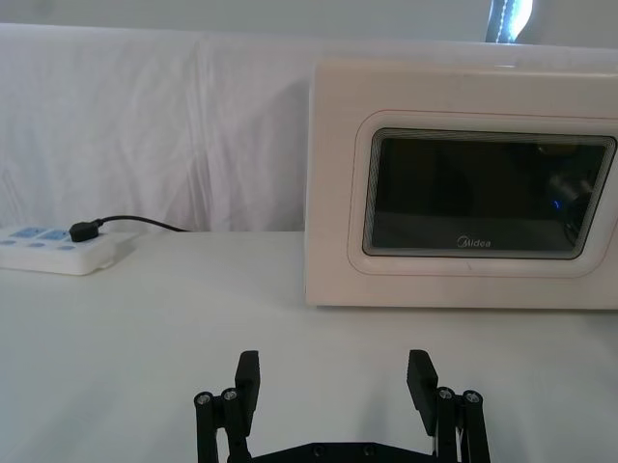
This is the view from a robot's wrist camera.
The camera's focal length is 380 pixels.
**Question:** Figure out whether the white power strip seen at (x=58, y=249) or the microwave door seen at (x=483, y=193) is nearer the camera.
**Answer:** microwave door

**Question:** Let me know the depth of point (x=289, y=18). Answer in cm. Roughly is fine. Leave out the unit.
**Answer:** 78

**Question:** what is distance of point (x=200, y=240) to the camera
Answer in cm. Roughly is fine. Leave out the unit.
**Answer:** 59

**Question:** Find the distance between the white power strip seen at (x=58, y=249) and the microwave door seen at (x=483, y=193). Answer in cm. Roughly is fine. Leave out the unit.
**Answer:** 50

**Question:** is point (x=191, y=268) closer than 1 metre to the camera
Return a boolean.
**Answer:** True

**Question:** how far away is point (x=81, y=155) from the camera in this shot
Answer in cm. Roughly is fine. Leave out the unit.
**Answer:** 62

